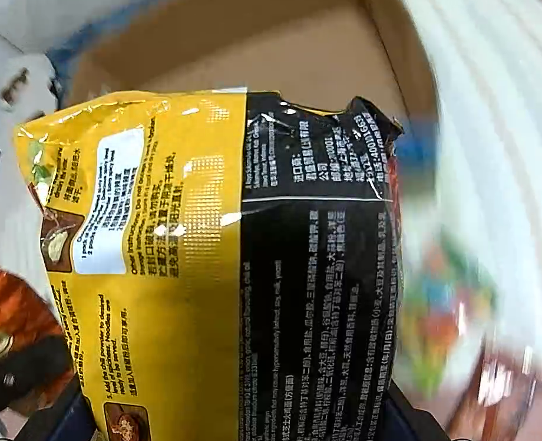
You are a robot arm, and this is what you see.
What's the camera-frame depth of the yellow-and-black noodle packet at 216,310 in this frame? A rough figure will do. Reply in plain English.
From the lens, the yellow-and-black noodle packet at 216,310 is about 7 centimeters away.
